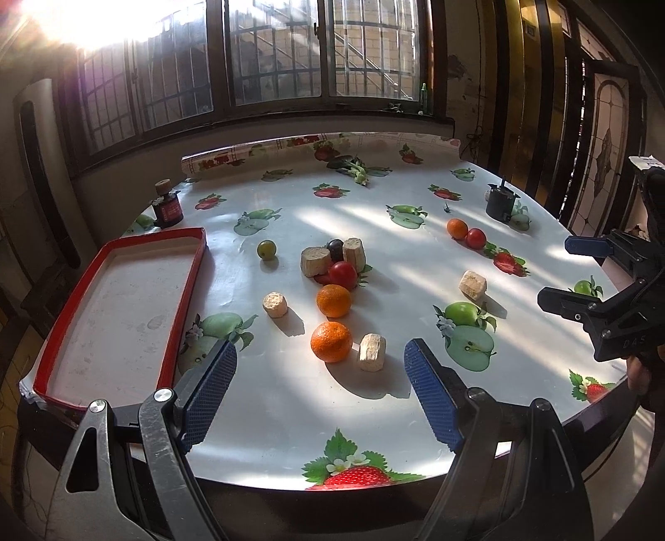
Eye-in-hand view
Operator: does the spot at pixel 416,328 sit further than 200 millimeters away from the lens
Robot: yes
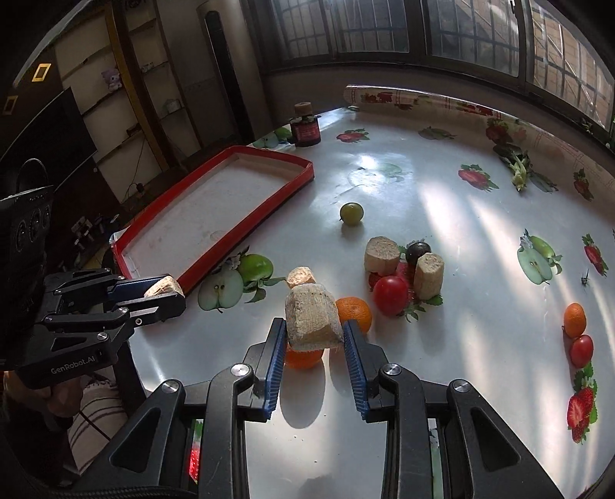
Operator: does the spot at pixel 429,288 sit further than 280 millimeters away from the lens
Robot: no
